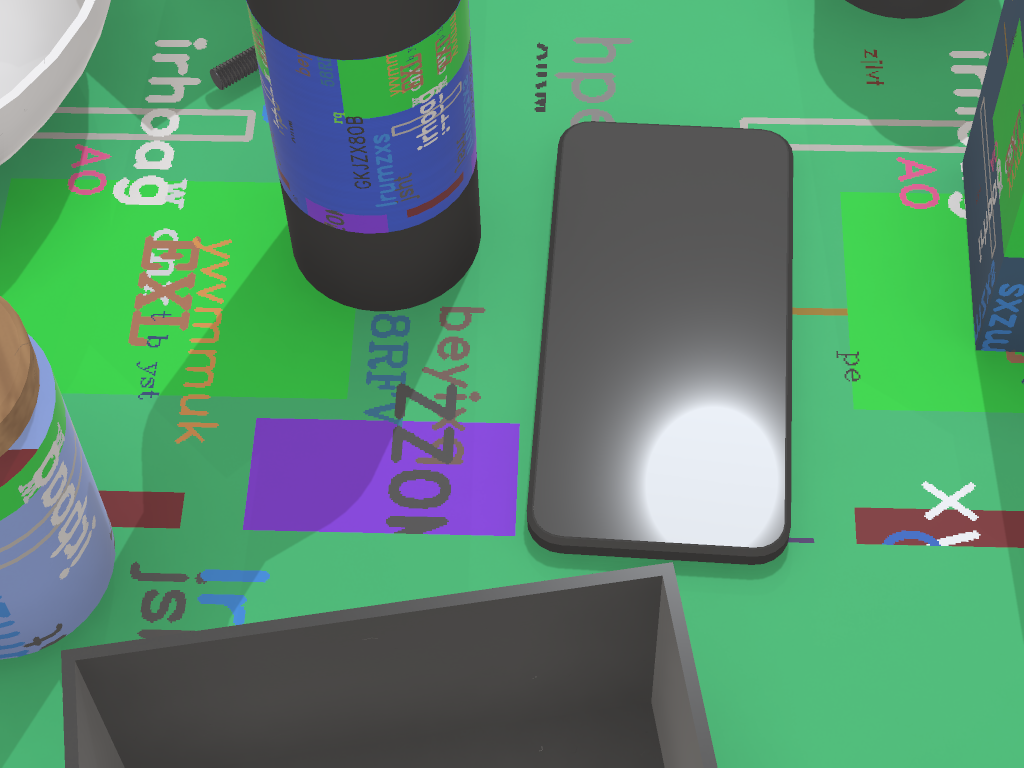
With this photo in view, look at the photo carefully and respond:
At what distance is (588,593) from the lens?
1.632 feet

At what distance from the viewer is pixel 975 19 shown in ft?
2.274

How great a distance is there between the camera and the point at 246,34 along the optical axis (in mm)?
696

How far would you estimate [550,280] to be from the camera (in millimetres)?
628

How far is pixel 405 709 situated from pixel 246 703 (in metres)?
0.043

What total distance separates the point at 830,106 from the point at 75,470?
282mm

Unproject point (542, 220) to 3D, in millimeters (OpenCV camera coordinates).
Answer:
(10, -52, 651)

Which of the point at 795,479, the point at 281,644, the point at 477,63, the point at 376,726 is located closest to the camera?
the point at 281,644

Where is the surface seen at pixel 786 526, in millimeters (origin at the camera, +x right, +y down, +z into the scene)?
(78, 40, 581)

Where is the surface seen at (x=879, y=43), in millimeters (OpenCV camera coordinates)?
(123, -114, 688)

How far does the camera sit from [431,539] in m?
0.590

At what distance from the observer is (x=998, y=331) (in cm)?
61.1

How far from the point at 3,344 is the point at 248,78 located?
0.211 meters

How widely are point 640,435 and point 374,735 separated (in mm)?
119

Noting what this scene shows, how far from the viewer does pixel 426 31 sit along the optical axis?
1.766 feet

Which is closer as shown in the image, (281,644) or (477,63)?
(281,644)

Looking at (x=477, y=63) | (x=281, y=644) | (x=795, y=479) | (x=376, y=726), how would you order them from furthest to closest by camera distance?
(x=477, y=63), (x=795, y=479), (x=376, y=726), (x=281, y=644)

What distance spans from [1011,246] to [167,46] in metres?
0.292

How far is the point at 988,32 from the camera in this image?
0.690m

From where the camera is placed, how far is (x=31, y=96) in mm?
602

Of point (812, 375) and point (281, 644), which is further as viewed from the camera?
point (812, 375)

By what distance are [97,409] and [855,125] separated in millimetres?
259
